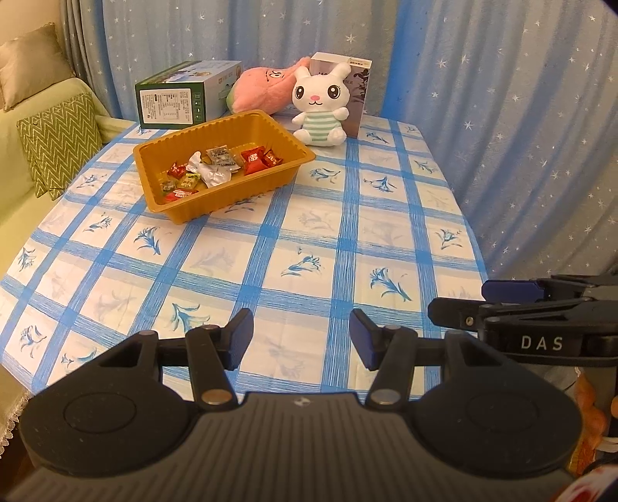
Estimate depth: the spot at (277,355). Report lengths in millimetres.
302 millimetres
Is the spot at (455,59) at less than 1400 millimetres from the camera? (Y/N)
Y
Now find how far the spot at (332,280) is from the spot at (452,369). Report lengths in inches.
12.3 inches
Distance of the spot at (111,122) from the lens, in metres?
1.079 metres
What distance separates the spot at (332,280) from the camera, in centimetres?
37.9 centimetres
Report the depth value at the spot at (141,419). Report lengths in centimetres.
4.7 centimetres
